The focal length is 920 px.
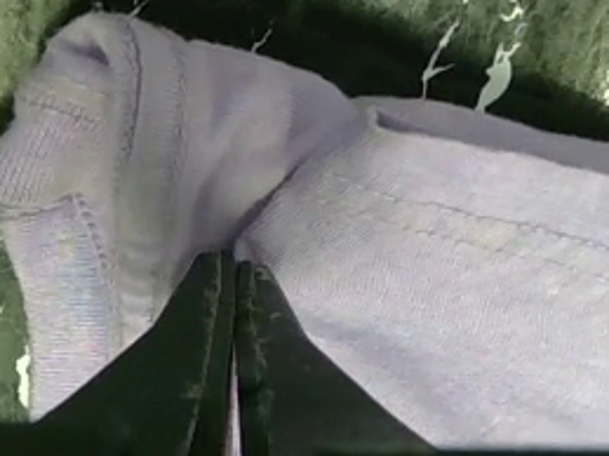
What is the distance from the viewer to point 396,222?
15.0cm

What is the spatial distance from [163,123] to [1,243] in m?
0.045

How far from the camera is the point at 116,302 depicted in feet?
0.508

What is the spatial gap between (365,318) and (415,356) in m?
0.014

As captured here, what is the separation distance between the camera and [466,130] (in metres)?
0.146

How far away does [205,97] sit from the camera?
0.425ft

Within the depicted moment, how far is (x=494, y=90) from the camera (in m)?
0.151

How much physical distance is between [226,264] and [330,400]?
5.4 centimetres

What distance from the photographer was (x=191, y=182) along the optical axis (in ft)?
0.448

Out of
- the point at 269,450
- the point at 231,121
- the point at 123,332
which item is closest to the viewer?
the point at 269,450

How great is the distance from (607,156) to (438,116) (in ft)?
0.099

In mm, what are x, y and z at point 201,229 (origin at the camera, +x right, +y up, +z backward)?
(-16, 0, -143)

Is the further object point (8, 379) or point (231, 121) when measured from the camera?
point (8, 379)

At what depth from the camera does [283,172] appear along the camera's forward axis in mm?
141

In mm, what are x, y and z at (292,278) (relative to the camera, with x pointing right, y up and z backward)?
(-2, -8, -153)

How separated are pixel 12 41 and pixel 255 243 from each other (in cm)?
4.9

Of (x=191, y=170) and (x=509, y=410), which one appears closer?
(x=191, y=170)

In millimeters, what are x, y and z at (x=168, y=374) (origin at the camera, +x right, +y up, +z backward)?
(-14, -15, -95)

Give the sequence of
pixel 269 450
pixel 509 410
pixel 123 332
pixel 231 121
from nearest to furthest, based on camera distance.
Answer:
pixel 269 450
pixel 231 121
pixel 123 332
pixel 509 410

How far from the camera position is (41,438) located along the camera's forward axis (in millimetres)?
34

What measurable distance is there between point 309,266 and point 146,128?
38mm

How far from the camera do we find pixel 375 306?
16.1cm

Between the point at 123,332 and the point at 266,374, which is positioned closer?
the point at 266,374
